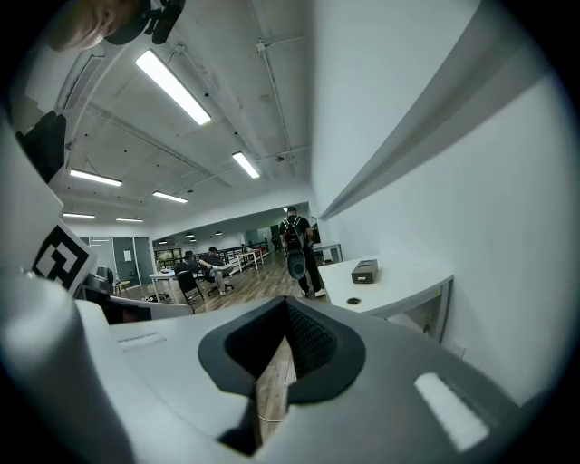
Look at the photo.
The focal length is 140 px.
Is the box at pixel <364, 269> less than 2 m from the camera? Yes
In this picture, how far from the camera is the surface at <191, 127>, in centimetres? 195.6 cm, roughly.
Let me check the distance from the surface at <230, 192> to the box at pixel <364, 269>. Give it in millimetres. Looks like 5055 mm.
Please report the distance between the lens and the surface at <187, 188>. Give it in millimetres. Its depth is about 3992 mm.
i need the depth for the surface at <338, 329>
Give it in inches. That's 2.4 in.
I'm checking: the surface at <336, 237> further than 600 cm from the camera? No
